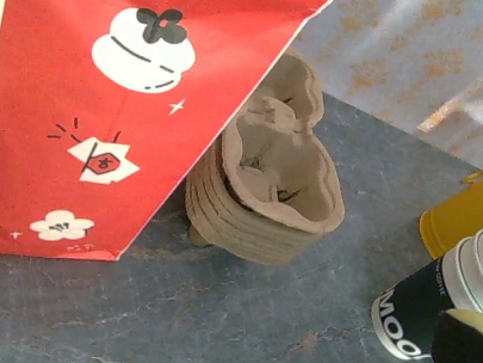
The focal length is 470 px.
To separate the cup from the gripper, is it good advice to move the cup toward the camera image's left? Return JSON. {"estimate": "no"}
The red printed paper bag at pixel column 138, row 14 gets reached by a sideways scan starting at the image centre if the scan goes which way, left or right? Return JSON. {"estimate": "left"}
